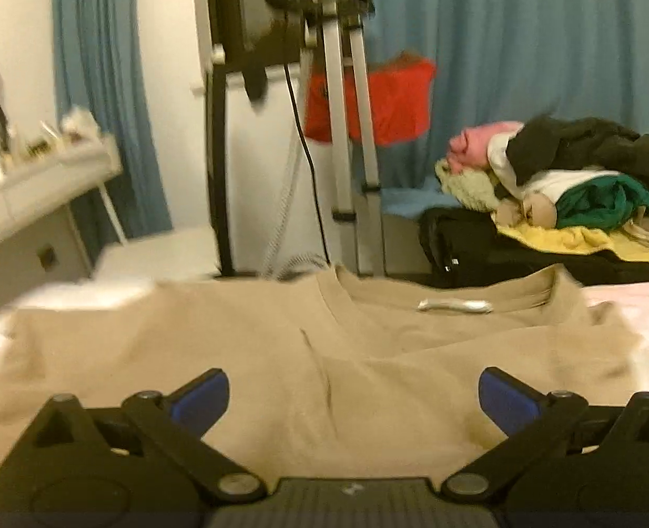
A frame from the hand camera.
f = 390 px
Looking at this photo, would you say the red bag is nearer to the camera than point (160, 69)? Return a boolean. true
